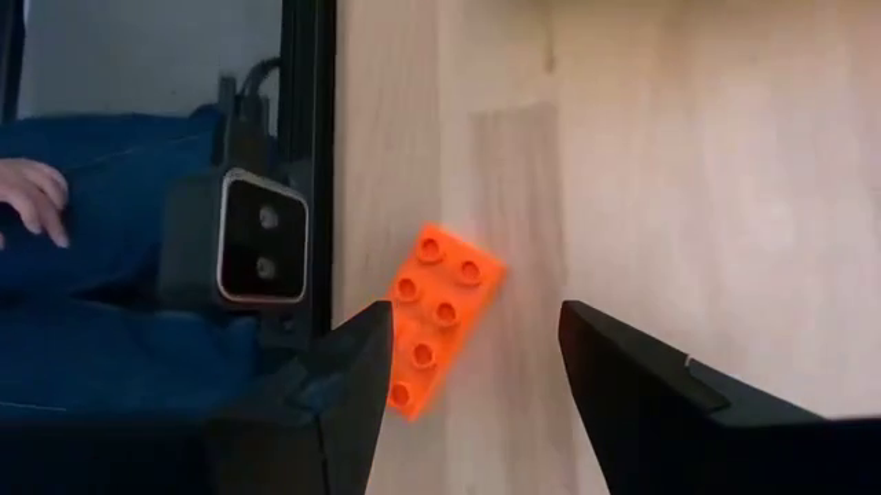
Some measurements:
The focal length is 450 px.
Compute the lateral displacement of the orange eight-stud block located at x=441, y=316 from the center of the fingertips. Measure in inches. Use a full sentence.
To line the gripper up with the orange eight-stud block located at x=441, y=316, it needs to move 0.4 in to the left.
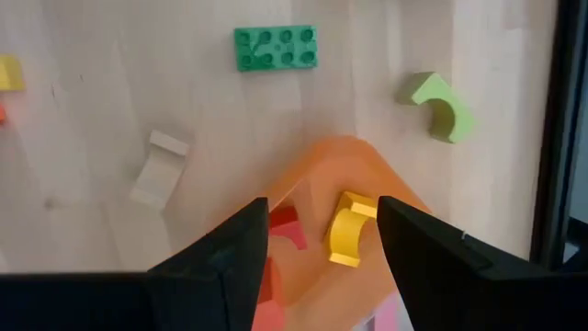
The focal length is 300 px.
Compute the lateral displacement of the yellow arched block located at x=347, y=228 from the center of the fingertips. Measure in inches. Use a full sentence.
To line the gripper up with the yellow arched block located at x=347, y=228, it needs to move 1.6 in to the right.
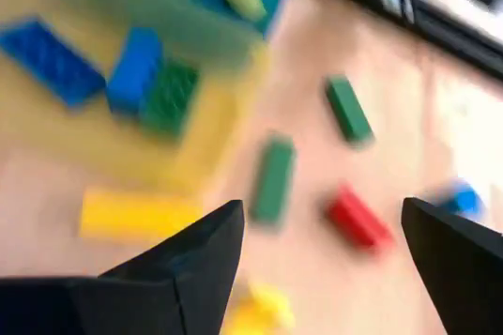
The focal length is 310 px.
Compute the lateral displacement of the long yellow block located at x=133, y=215 from the center of the fingertips. Measure in inches. Use a full sentence.
To line the gripper up with the long yellow block located at x=133, y=215, it needs to move 4.6 in to the left.
